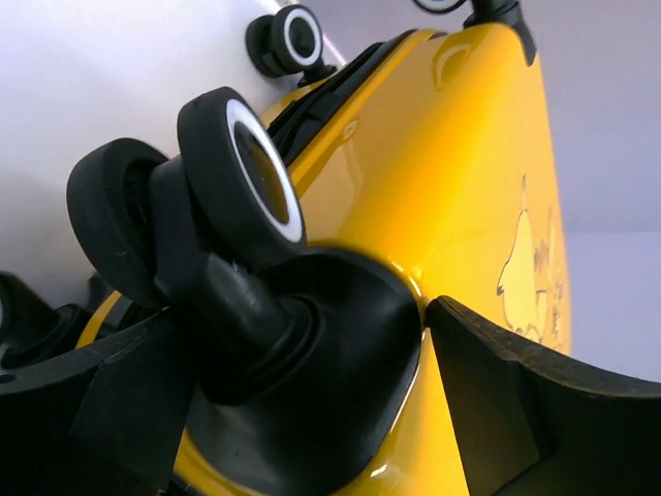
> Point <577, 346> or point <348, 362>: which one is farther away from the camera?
Point <577, 346>.
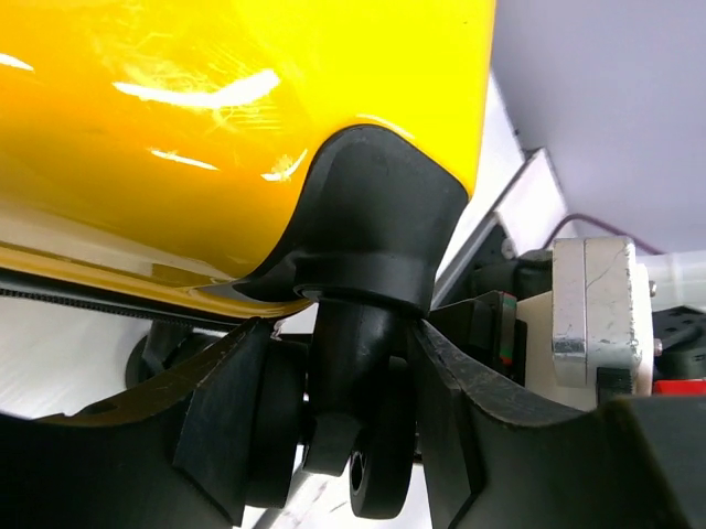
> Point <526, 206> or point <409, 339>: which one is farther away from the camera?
Point <526, 206>.
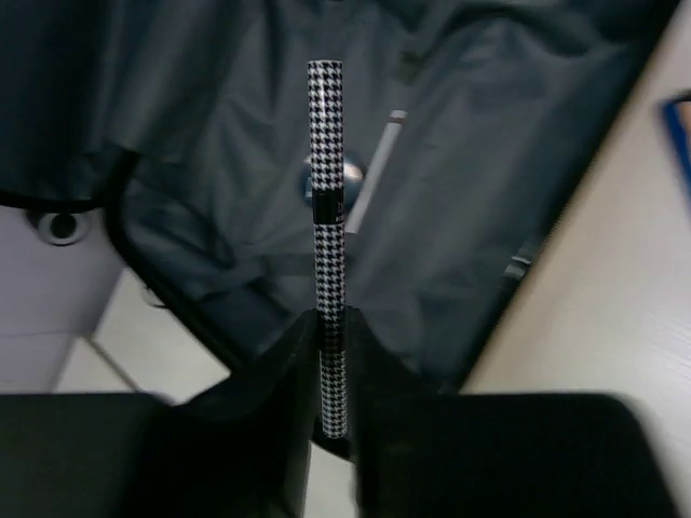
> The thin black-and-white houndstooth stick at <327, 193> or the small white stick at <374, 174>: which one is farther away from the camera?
The small white stick.
